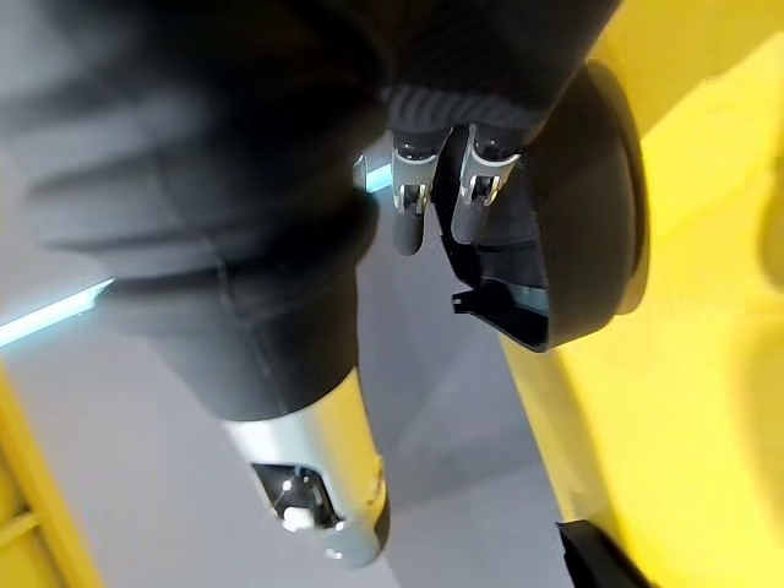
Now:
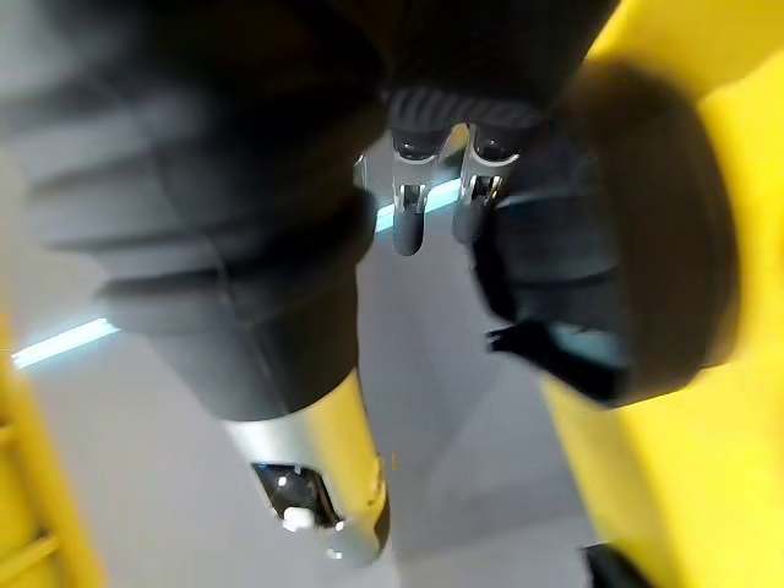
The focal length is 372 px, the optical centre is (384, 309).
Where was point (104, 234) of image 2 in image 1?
on the gripper
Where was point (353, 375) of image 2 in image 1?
on the gripper
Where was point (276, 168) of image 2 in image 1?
on the gripper
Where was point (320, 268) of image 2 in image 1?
on the gripper
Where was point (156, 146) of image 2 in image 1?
on the gripper
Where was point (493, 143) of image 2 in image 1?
on the gripper
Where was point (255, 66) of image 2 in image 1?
on the gripper
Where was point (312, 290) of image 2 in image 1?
on the gripper
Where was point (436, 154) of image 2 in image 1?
on the gripper
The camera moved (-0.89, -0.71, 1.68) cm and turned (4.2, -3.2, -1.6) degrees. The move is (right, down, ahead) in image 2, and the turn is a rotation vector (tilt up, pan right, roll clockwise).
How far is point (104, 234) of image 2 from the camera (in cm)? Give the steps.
Match in image 1: it moves with the camera, so can't triangulate
Estimated depth ≈ 4.9 cm
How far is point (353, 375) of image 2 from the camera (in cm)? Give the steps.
Match in image 1: it moves with the camera, so can't triangulate
Estimated depth ≈ 8.2 cm
